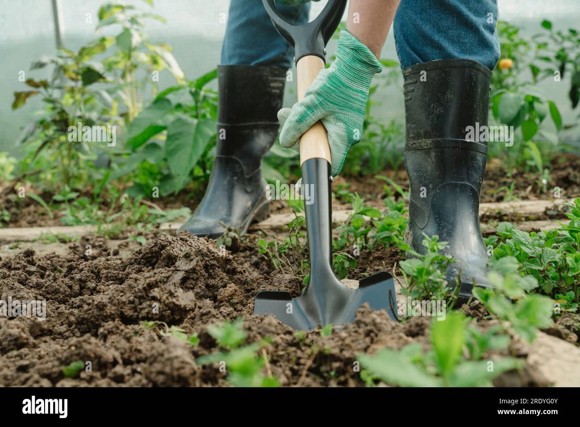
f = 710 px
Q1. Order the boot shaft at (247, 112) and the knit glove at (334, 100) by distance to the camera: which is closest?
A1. The knit glove

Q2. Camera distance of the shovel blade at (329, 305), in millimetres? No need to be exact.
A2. 869 millimeters

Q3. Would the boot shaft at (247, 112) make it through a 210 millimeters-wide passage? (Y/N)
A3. Y

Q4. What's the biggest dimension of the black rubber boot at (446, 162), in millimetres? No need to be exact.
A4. 354 millimeters

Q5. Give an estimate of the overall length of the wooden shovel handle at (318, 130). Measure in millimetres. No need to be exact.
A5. 141 millimeters

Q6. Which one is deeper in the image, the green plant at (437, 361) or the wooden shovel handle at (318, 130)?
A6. The wooden shovel handle

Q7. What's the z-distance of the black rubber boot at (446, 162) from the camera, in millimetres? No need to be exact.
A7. 1032 millimeters

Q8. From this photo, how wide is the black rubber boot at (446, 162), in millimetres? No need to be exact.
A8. 117 millimeters

